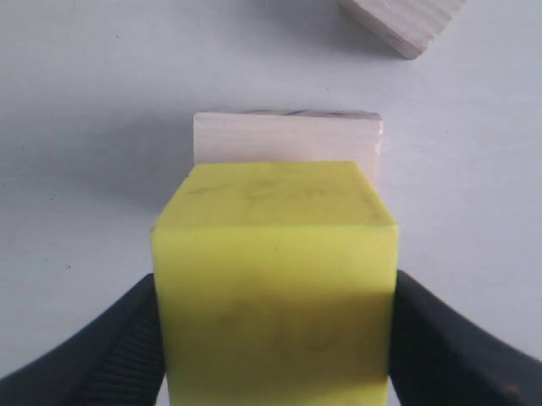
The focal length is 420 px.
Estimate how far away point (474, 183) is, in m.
0.237
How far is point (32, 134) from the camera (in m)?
0.303
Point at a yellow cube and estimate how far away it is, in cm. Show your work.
Position in the image: (275, 254)
Edges: (156, 284), (395, 284)
Size in the image = 395 - 156 = 239 px
Real size ≈ 5.4 cm
Depth = focal length · real size / size in the image = 420 · 5.4 / 239 = 9.5 cm
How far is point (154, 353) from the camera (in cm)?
9.9
